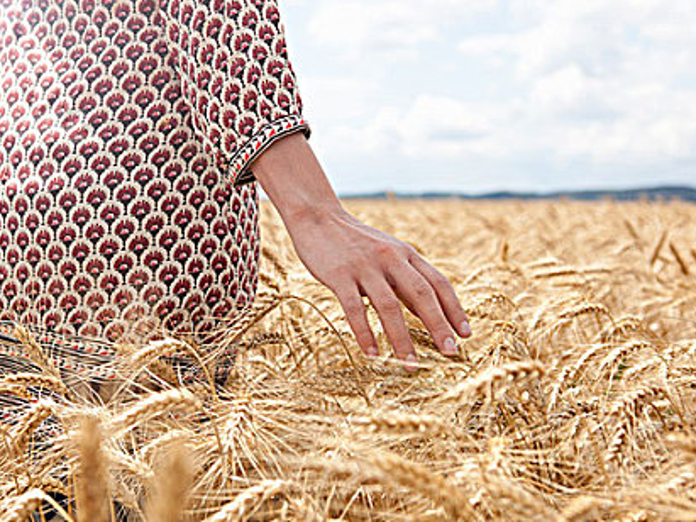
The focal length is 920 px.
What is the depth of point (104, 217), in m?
0.900
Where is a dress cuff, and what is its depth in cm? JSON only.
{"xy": [261, 144], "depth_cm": 78.6}
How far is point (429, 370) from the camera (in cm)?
80.6
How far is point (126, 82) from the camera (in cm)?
91.0
